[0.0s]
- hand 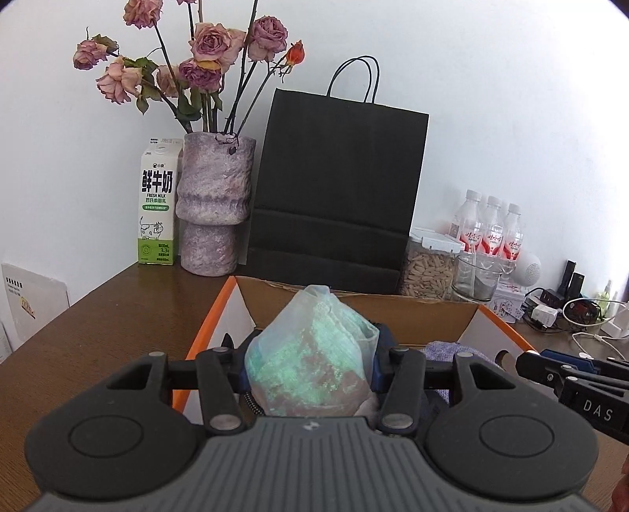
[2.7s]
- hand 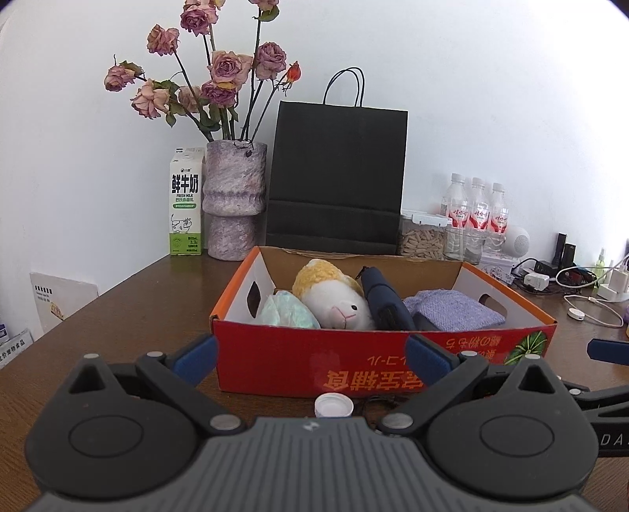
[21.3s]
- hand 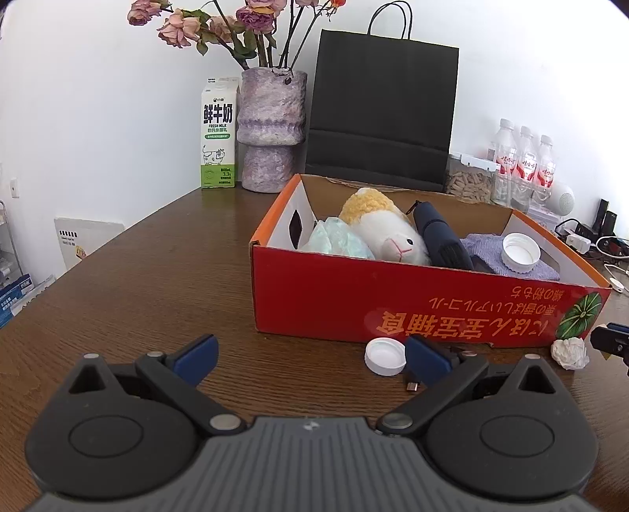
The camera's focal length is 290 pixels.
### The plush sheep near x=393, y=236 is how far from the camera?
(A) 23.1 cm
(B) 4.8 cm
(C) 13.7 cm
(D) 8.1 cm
A

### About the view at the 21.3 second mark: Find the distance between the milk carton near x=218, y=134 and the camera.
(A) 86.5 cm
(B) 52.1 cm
B

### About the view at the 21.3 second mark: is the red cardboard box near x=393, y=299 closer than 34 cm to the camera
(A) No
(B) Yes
B

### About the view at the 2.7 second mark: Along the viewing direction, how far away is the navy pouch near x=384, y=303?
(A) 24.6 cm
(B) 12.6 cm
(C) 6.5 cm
A

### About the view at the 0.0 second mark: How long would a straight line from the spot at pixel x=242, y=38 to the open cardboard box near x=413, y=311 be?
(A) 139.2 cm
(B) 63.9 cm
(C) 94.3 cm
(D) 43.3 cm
D

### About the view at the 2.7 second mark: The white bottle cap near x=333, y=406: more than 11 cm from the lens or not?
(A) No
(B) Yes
B

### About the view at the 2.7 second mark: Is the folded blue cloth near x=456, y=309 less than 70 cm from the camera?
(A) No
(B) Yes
B

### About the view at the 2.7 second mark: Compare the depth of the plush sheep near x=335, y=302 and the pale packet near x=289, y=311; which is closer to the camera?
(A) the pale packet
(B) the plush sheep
A

